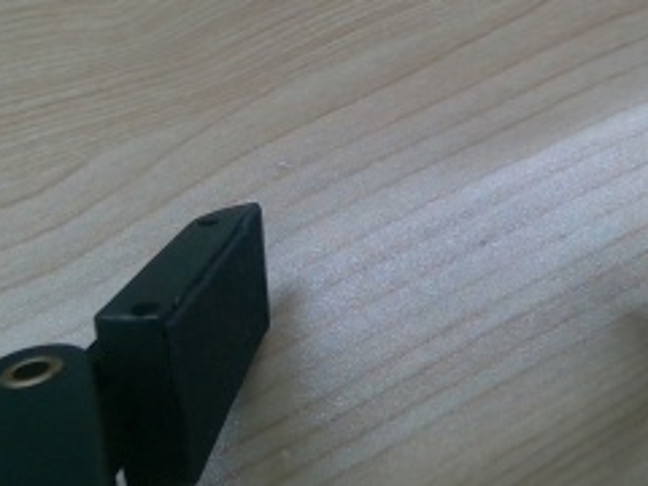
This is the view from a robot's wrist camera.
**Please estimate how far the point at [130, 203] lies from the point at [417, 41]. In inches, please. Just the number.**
2.9

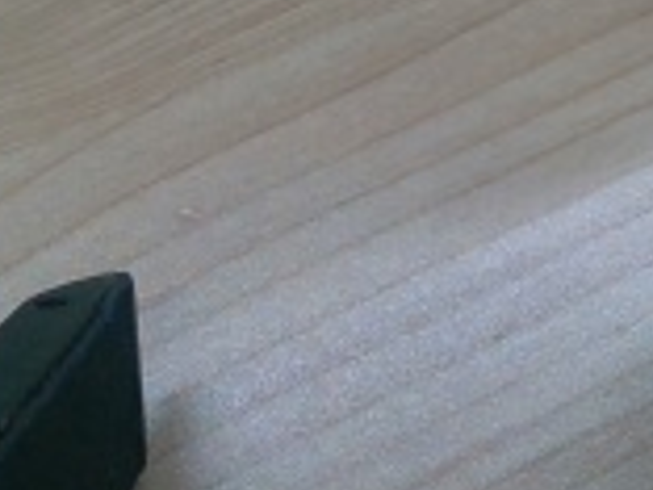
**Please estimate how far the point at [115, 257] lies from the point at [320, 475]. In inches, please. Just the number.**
1.6

